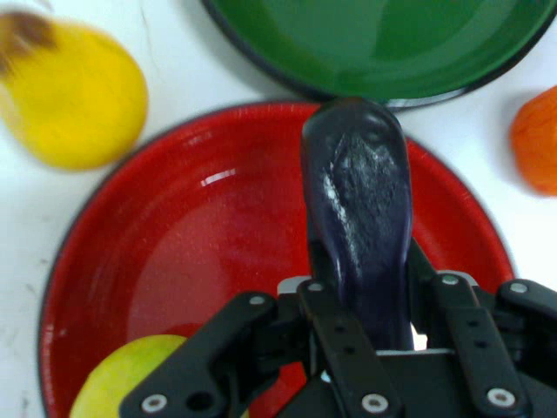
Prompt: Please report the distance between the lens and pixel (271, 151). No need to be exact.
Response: Around 28 cm.

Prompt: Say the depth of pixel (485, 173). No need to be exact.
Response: Around 30 cm.

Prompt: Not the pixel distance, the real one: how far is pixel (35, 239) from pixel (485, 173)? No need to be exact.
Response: Around 26 cm.

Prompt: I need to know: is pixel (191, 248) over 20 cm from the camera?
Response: Yes.

